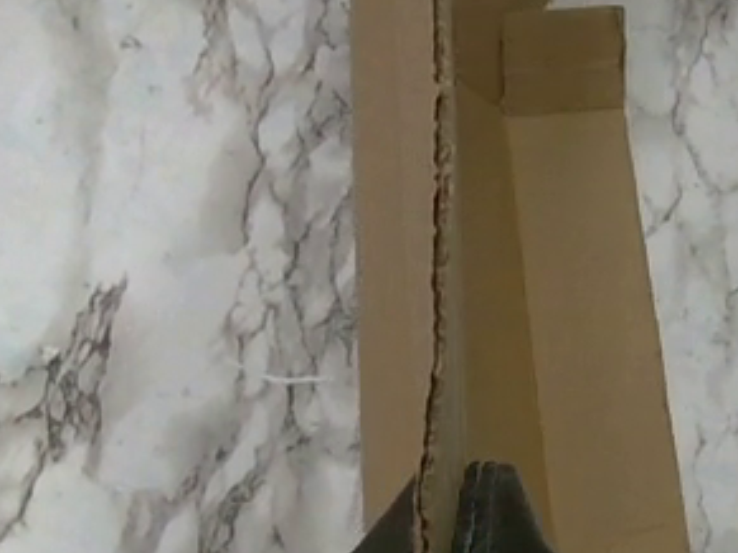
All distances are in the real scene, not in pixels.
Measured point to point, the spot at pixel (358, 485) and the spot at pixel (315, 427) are 2.6 cm apart.
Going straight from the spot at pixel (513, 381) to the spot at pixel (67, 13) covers 24.3 cm.
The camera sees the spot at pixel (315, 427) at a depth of 35.4 cm.
